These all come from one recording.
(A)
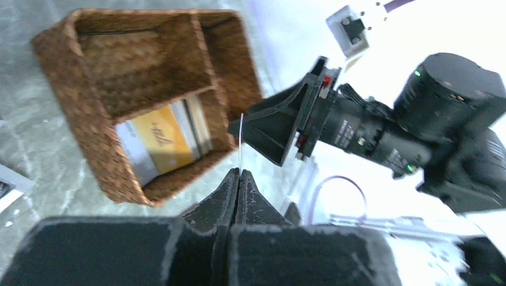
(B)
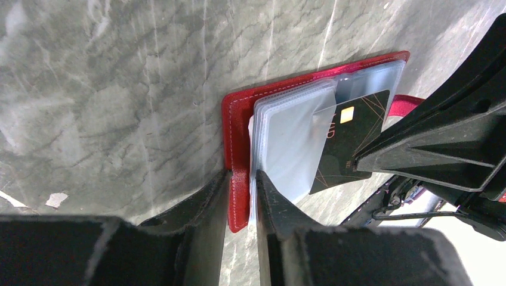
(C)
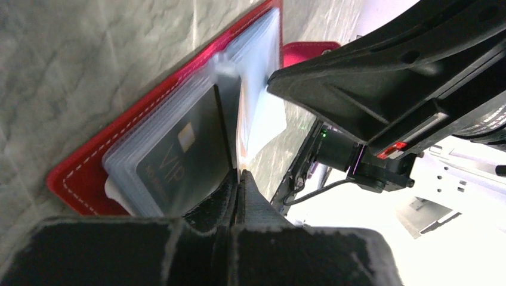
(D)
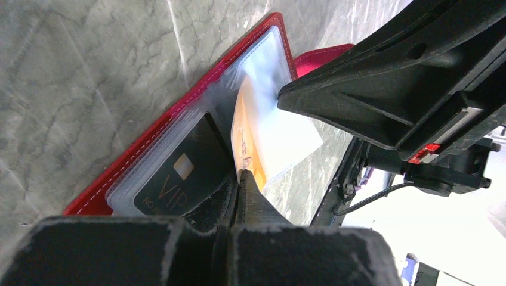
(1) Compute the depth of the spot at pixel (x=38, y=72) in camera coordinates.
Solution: 8 cm
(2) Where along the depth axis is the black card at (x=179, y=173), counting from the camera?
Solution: 12 cm
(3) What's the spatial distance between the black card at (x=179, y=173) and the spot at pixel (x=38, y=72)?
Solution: 6 cm
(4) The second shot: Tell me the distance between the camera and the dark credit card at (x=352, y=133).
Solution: 19 cm
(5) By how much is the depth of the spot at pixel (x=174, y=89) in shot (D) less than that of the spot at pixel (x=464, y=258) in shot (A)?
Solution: 28 cm
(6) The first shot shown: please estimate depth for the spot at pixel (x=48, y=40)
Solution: 23 cm
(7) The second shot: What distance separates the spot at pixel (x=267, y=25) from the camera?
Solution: 12 cm
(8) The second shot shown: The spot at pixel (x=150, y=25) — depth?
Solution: 9 cm
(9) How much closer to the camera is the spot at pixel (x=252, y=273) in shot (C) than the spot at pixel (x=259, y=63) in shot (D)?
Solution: 12 cm
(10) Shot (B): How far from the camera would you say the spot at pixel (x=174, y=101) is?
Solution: 11 cm
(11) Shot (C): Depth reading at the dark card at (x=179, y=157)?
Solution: 11 cm
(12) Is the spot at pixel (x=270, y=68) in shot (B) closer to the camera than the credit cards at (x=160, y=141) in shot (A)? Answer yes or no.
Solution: yes
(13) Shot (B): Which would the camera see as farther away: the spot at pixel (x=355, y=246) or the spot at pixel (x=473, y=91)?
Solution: the spot at pixel (x=473, y=91)
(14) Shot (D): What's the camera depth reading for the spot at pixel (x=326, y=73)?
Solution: 15 cm
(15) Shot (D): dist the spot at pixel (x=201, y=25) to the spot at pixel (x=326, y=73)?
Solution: 7 cm
